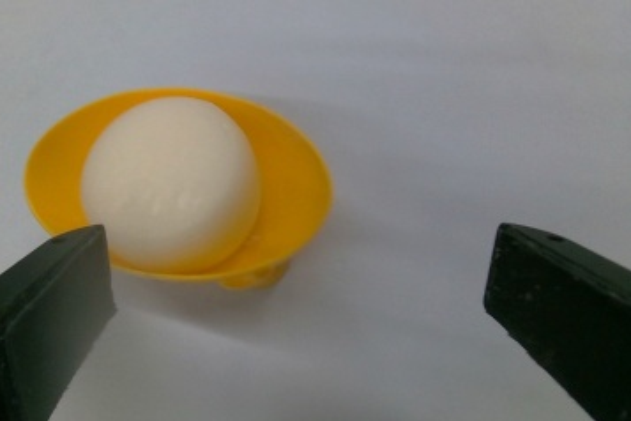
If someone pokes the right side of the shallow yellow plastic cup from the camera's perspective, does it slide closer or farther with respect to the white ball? closer
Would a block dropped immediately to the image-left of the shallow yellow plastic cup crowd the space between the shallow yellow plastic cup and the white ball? yes
